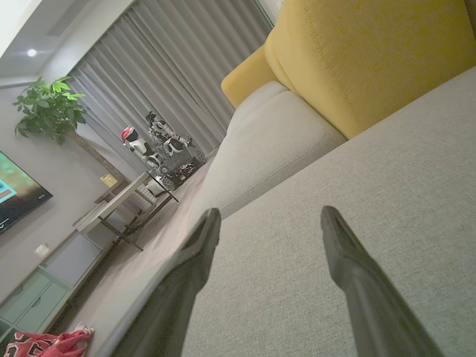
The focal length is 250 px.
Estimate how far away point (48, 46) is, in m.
3.125
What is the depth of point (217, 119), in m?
3.788
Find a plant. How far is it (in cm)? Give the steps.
Position in the image: (47, 104)
Opposite edges: (49, 83), (52, 138)
Apparent size = √((52 - 49)² + (138 - 83)²) = 55 px
Physical size ≈ 66.5 cm
Depth = focal length × physical size / apparent size = 250 × 66.5 / 55 = 302.3 cm
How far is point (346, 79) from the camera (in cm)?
52.6
